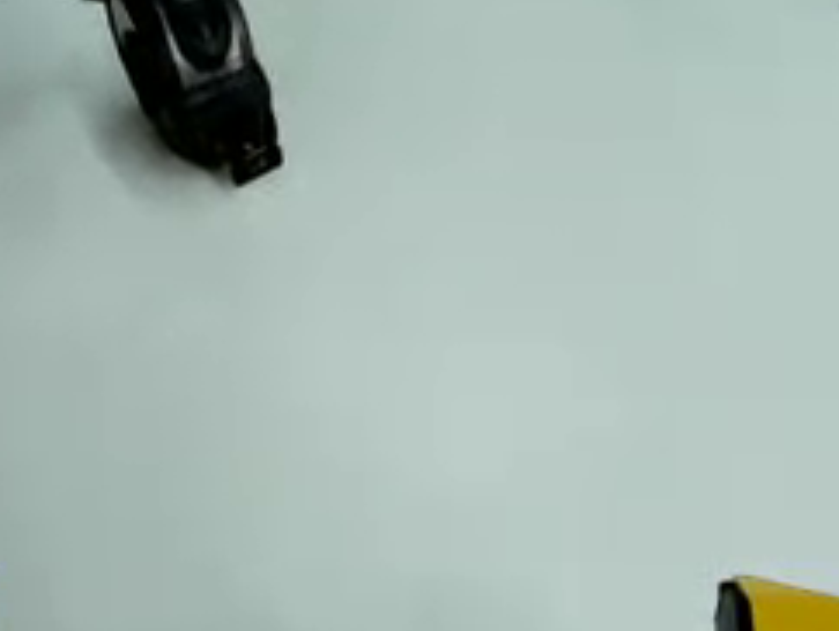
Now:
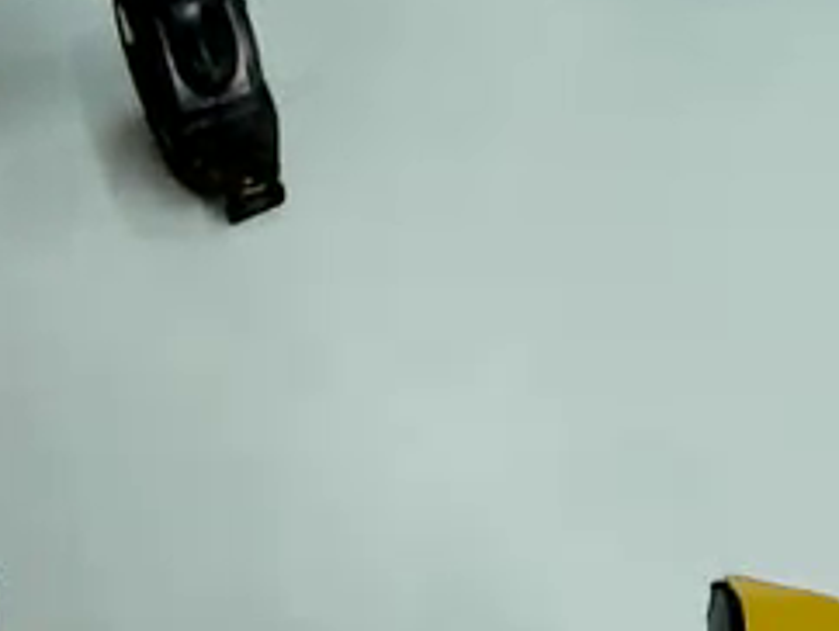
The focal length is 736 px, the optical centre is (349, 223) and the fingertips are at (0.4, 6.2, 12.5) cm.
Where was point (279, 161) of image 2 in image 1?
[275, 127]
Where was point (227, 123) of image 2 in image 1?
[226, 94]
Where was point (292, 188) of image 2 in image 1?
[287, 156]
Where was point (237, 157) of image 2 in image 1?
[237, 126]
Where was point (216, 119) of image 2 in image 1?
[216, 91]
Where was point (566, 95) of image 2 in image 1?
[527, 55]
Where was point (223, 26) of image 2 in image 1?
[217, 5]
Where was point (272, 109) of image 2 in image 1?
[264, 81]
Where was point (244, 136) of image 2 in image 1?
[242, 106]
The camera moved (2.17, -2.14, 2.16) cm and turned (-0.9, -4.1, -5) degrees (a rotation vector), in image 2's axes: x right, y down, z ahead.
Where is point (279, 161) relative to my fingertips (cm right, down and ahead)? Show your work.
Same point in image 1: (275, 127)
Lens distortion: small
Without the rotation = (275, 127) rotated by (0.9, 4.1, 5) degrees = (337, 112)
Shift in x = 337 - 279 = 58 px
Pixels from centre = 337 - 349 = -12 px
Depth = (focal length · move right - pixels from centre · move ahead) / shift = (736 · 2.17 - (-12) · 2.16) / 58 = (1597.12 - (-25.92)) / 58 = 1623.04 / 58 = 28.0 cm
Right of the camera = (x - centre x) · depth / focal length = (279 - 349) · 28.0 / 736 = -2.7 cm
Down from the camera = (y - centre y) · depth / focal length = (161 - 223) · 28.0 / 736 = -2.4 cm
From the fingertips = (right, down, depth) - fingertips = (-2.7, -2.4, 28.0) - (0.4, 6.2, 12.5) = (-3.1, -8.6, 15.5) cm
Between the fingers? no
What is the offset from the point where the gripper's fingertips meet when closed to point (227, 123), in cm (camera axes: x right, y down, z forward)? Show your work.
Same point in image 1: (226, 94)
Lens distortion: small
Without the rotation = (226, 94) rotated by (0.9, 4.1, 5) degrees = (291, 75)
Shift in x = 291 - 227 = 64 px
Pixels from centre = 291 - 349 = -58 px
Depth = (focal length · move right - pixels from centre · move ahead) / shift = (736 · 2.17 - (-58) · 2.16) / 64 = (1597.12 - (-125.28)) / 64 = 1722.4 / 64 = 26.9 cm
Right of the camera = (x - centre x) · depth / focal length = (227 - 349) · 26.9 / 736 = -4.5 cm
Down from the camera = (y - centre y) · depth / focal length = (123 - 223) · 26.9 / 736 = -3.7 cm
From the fingertips = (right, down, depth) - fingertips = (-4.5, -3.7, 26.9) - (0.4, 6.2, 12.5) = (-4.9, -9.9, 14.4) cm
Between the fingers? no
